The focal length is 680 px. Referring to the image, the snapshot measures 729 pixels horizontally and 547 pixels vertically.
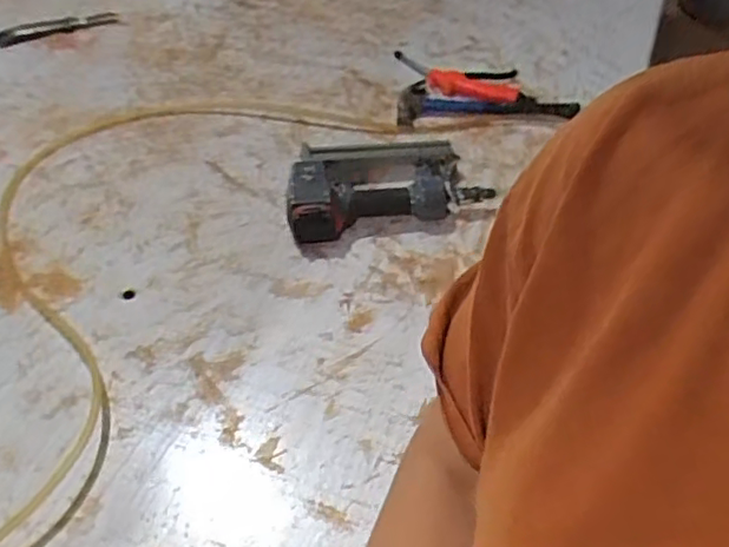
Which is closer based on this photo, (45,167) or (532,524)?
(532,524)

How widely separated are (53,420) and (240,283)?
0.843 feet

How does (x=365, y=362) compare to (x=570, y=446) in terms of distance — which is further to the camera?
(x=365, y=362)

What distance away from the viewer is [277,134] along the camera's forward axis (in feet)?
3.38

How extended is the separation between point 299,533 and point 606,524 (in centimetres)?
41.9

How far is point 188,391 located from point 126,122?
1.738 ft

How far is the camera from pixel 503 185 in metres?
0.97

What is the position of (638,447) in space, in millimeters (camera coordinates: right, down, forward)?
(102, 65, 254)

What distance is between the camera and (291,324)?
791 millimetres

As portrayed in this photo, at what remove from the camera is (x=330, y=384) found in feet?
2.41

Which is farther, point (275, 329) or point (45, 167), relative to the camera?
point (45, 167)

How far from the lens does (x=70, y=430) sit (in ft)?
2.31

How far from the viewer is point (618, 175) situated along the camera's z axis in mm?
258

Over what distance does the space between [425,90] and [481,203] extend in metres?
0.28

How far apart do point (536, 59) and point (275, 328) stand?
0.73 metres

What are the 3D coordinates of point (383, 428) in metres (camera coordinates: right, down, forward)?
(0.020, 0.159, 0.697)

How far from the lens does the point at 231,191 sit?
957 millimetres

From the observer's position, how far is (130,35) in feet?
3.93

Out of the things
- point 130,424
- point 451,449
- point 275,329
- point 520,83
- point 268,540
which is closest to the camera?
point 451,449

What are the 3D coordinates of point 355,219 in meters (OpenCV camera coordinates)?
(-0.011, -0.069, 0.877)

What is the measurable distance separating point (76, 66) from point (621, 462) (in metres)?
1.15

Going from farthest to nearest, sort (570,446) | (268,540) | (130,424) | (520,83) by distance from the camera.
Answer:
(520,83) > (130,424) > (268,540) > (570,446)

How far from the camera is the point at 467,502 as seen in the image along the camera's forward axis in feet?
1.48
